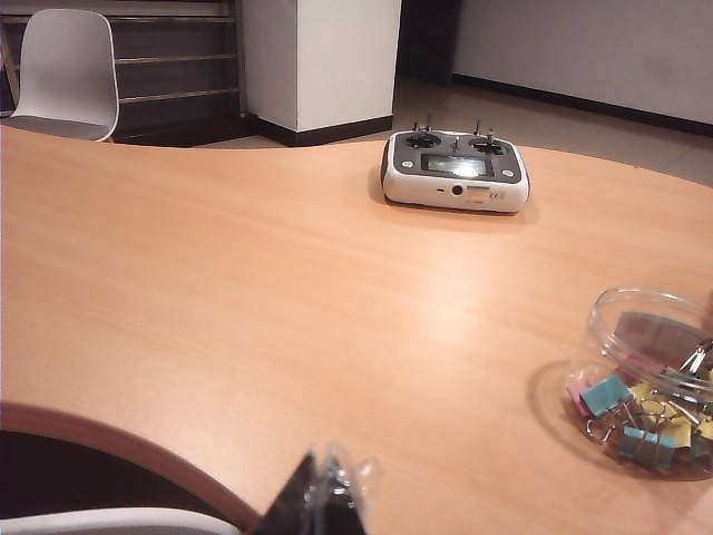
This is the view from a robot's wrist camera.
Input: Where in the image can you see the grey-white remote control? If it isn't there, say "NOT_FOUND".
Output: column 453, row 169
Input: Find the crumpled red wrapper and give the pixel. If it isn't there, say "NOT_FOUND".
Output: NOT_FOUND
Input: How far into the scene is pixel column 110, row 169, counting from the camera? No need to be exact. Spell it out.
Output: Sixty-four centimetres.
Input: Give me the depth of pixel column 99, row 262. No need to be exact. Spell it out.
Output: Forty-four centimetres.
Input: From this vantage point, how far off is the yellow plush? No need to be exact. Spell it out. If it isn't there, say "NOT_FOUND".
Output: NOT_FOUND
